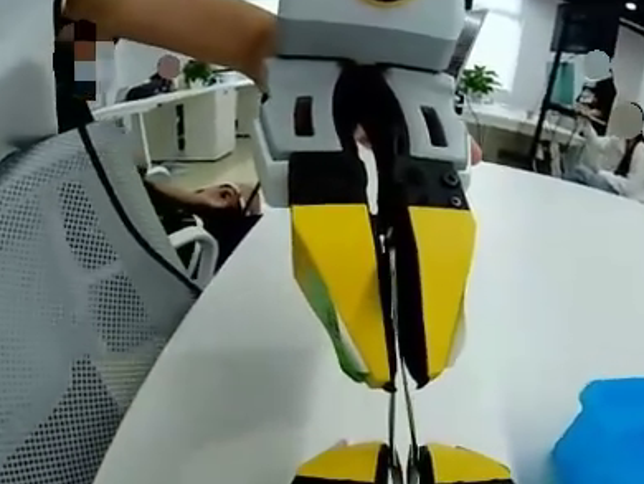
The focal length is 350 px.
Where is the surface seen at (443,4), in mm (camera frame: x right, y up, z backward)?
(41, 99, -113)

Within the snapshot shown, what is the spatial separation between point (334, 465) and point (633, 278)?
423 millimetres

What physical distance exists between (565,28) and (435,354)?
2.129 meters

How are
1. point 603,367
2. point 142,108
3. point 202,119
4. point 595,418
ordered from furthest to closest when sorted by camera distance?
point 202,119 > point 142,108 > point 603,367 > point 595,418

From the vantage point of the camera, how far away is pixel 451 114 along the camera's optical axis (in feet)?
0.410

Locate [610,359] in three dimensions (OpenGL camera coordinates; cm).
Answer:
(21.9, -8.7, -19.0)

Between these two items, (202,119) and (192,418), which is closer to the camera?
(192,418)

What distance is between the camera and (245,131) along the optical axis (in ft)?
13.134

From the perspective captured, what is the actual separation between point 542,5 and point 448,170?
15.637ft

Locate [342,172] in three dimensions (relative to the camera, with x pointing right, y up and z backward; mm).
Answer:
(6, 20, -102)

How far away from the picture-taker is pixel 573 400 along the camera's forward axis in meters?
0.164

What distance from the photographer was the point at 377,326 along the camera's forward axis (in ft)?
0.257

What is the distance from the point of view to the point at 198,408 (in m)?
0.177

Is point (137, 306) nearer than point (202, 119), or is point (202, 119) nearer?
point (137, 306)

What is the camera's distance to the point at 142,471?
0.137 metres

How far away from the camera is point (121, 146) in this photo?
0.768 ft

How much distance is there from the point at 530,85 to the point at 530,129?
2.376m

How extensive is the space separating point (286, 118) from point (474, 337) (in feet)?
0.647

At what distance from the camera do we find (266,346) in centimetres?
22.2

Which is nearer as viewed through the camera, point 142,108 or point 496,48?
point 142,108

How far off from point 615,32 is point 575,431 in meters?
1.915

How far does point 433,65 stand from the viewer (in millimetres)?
136

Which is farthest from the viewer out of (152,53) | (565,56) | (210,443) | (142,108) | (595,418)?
(152,53)
